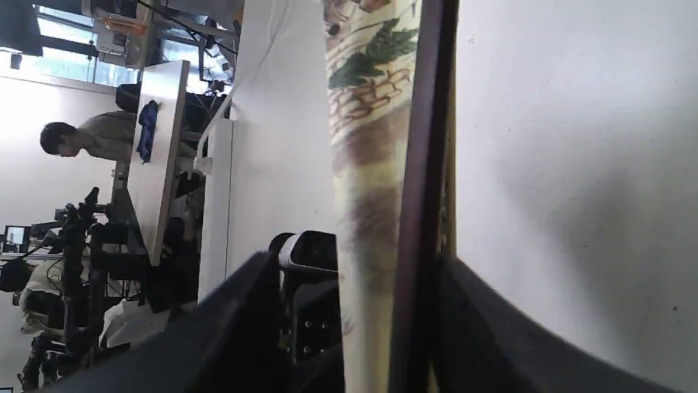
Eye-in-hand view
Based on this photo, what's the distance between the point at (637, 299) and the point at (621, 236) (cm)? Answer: 3.1 centimetres
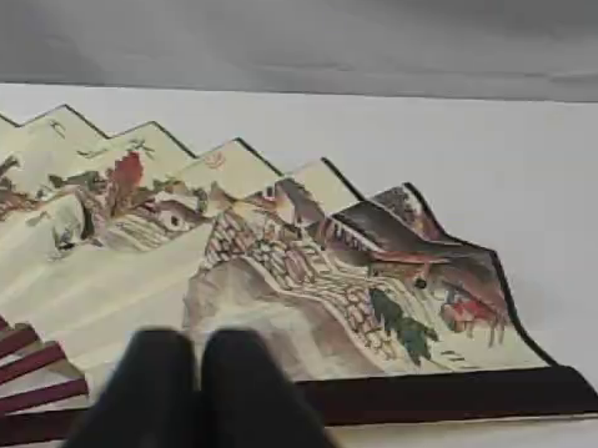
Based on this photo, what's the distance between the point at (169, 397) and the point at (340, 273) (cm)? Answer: 39.8 centimetres
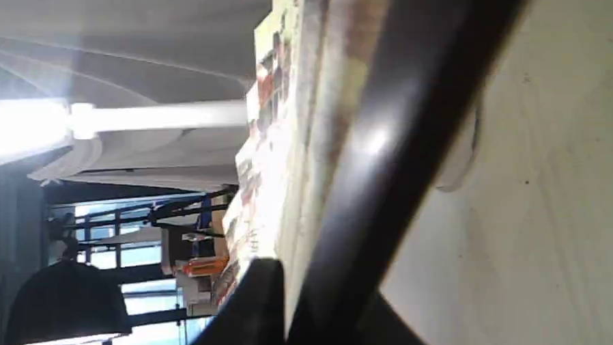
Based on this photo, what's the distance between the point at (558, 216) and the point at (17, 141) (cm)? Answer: 35.1 centimetres
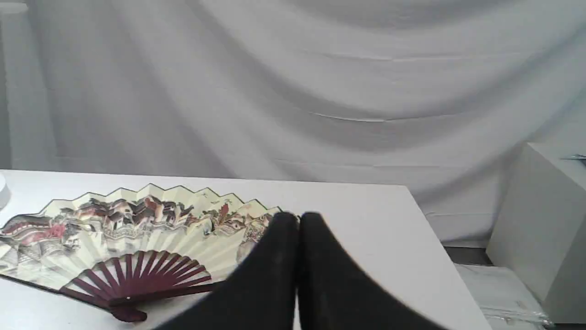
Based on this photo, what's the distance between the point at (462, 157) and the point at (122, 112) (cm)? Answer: 132.3 centimetres
